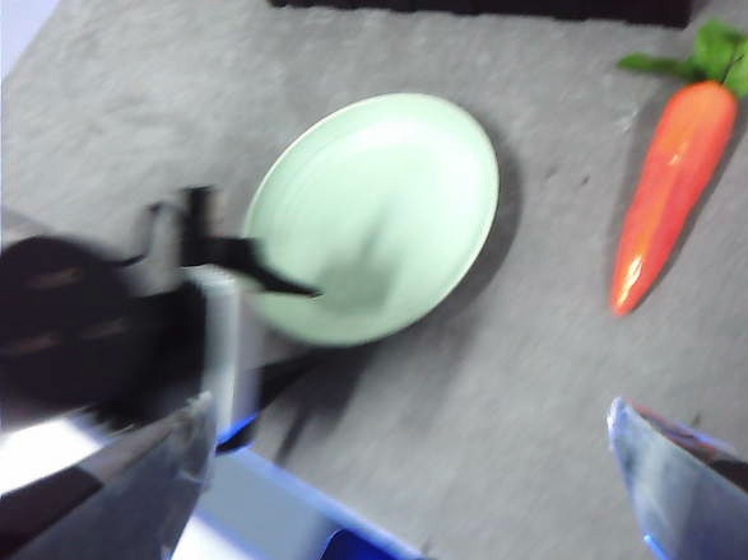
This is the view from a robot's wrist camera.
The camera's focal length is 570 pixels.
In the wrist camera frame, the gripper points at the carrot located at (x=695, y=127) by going up.
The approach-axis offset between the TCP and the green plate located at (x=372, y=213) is 31.5 cm.
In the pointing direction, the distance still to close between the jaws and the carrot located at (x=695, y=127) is 22.4 cm.
